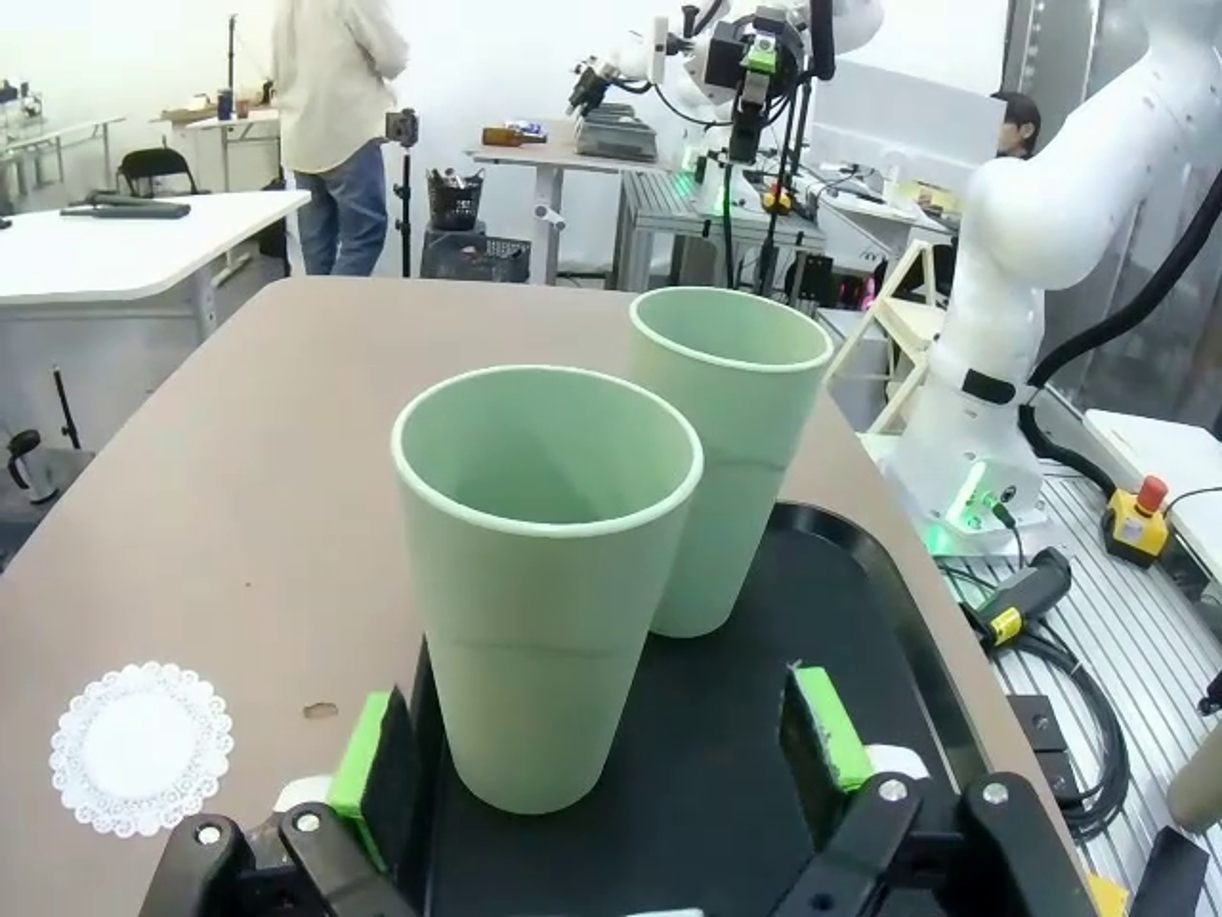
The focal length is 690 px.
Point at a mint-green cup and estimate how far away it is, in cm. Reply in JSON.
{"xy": [707, 362], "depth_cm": 24.7}
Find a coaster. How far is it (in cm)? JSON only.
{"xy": [142, 746], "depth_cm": 24.2}
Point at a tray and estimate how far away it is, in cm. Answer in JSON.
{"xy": [690, 822], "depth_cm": 25.6}
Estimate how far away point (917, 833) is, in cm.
9.1
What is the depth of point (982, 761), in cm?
27.4
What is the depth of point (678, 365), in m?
0.253
